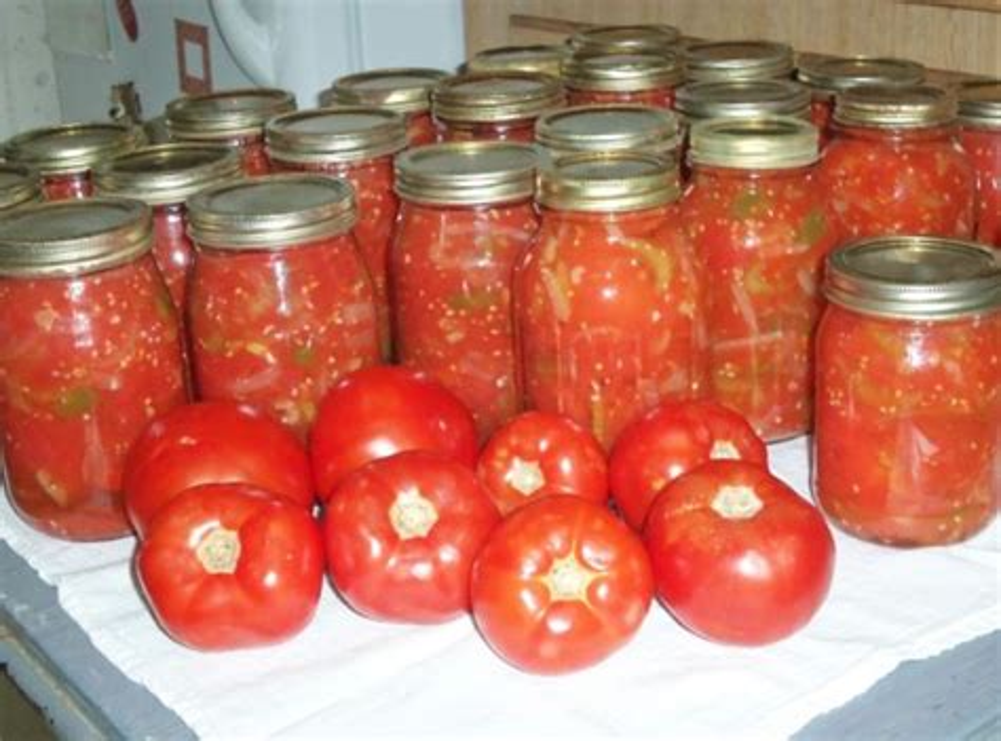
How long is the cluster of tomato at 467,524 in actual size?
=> Looks like 0.318 m.
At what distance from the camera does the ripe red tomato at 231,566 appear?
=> Its depth is about 0.972 m.
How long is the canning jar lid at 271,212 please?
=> It comes to about 0.082 m.
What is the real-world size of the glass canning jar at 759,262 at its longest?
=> close to 0.163 m
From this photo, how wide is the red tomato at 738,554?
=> Something like 0.085 m.
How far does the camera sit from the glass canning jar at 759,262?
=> 1.112 m.
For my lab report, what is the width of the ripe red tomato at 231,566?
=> Somewhere near 0.083 m.
